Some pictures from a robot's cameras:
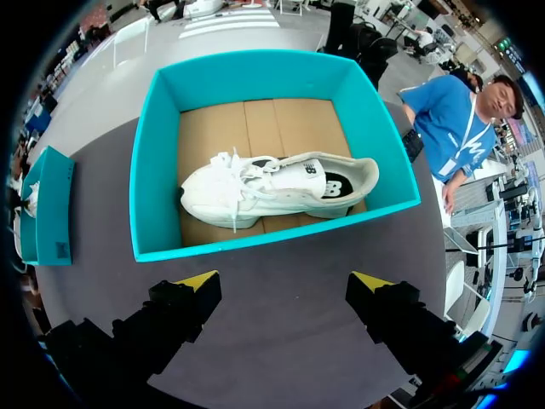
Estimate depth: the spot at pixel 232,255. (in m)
0.285

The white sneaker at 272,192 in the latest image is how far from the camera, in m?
0.209

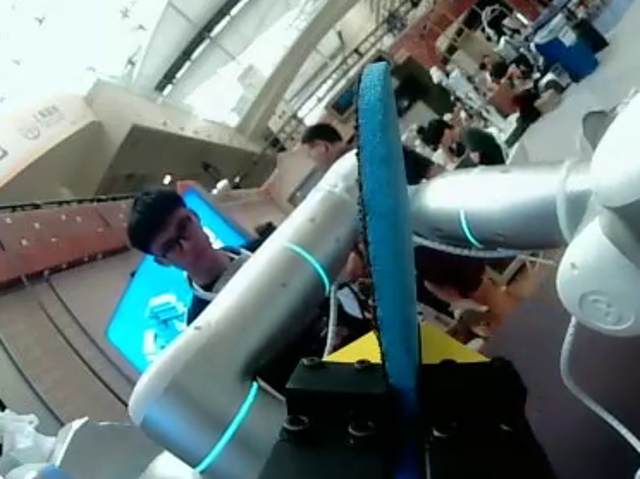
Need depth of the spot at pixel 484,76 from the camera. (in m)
5.006

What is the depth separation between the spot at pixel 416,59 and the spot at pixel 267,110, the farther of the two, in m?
1.285

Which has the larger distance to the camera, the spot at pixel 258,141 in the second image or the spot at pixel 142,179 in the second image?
spot at pixel 258,141 in the second image

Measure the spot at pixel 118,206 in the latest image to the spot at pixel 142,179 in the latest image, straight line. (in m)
3.169

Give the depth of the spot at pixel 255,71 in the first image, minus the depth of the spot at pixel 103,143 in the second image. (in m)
-5.172

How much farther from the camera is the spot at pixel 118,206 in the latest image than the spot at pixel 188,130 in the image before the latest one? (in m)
3.311

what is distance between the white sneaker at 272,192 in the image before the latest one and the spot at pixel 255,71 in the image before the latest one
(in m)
0.239

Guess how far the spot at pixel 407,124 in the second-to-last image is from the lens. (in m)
0.435

